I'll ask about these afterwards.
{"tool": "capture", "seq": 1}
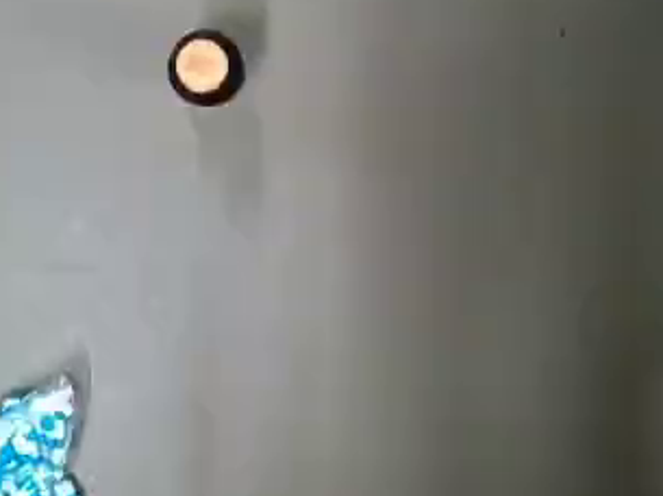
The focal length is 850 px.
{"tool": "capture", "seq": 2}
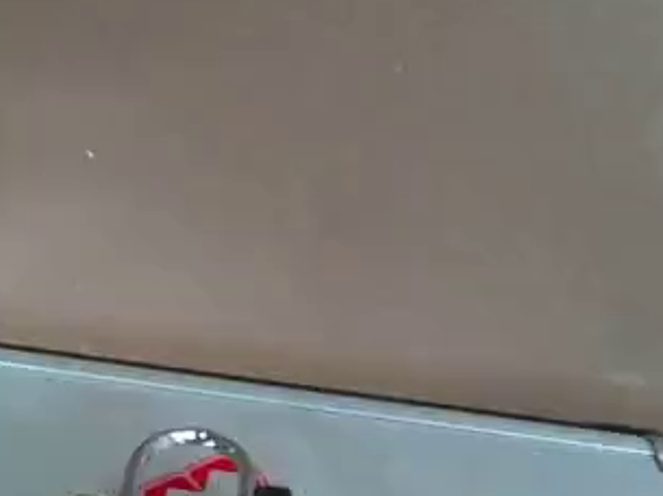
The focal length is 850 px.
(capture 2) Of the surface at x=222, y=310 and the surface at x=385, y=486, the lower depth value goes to the surface at x=385, y=486.
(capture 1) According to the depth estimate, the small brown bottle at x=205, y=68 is 460 millimetres from the camera.
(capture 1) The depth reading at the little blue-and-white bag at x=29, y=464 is 580 millimetres.
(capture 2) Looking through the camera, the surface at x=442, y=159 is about 202 millimetres away.
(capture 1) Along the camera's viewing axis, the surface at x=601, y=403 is 631 millimetres out.
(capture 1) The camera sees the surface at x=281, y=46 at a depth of 568 millimetres.
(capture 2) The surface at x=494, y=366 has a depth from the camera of 224 millimetres.
